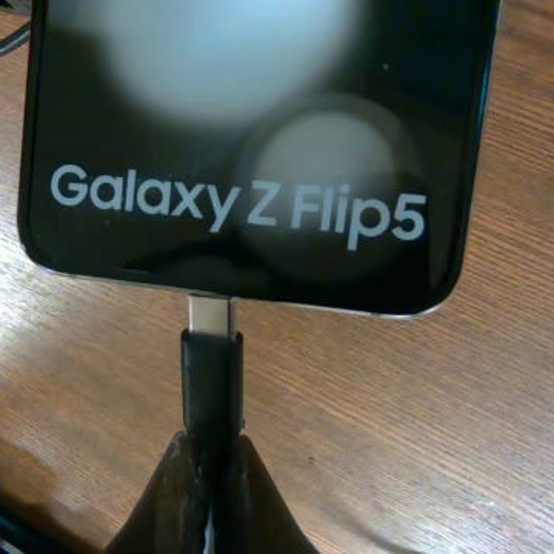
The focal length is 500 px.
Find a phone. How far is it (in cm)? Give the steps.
Pixel: (253, 128)
Opposite edges: (24, 128), (475, 160)
Apparent span = √((475 - 24)² + (160 - 128)²) = 452 px
Actual span ≈ 6.8 cm
Distance from the camera = focal length · actual span / apparent span = 500 · 6.8 / 452 = 7.5 cm
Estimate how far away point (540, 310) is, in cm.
20.5
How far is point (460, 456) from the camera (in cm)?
22.1
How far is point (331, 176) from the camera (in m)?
0.073
